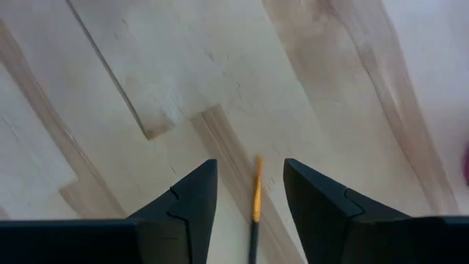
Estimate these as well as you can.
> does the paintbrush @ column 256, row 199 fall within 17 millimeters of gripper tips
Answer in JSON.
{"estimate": false}
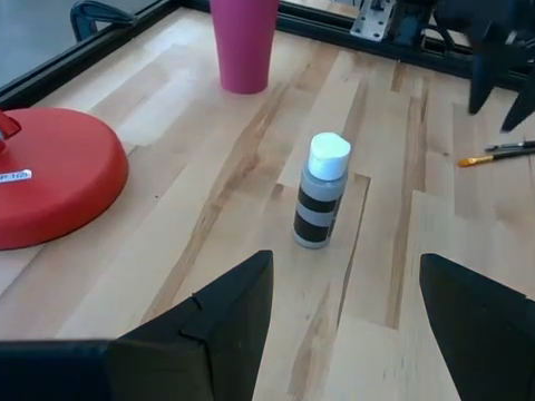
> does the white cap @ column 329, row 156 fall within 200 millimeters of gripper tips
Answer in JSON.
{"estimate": true}
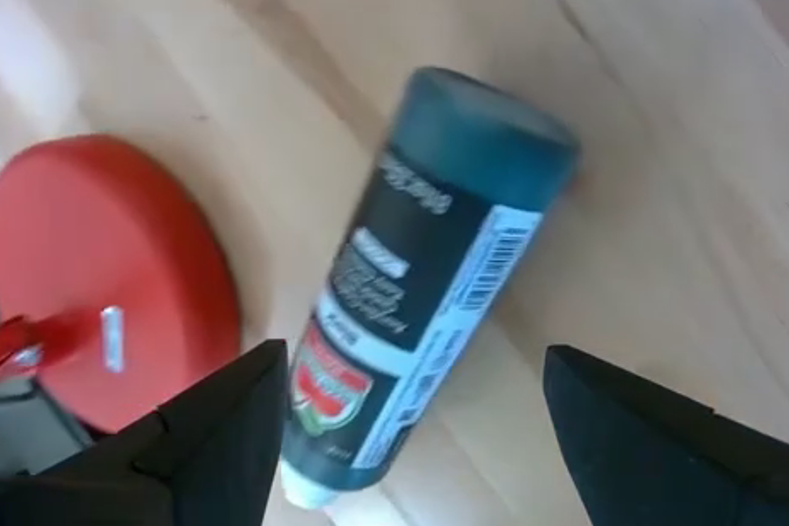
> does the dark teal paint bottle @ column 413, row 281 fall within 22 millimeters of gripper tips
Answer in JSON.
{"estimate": false}
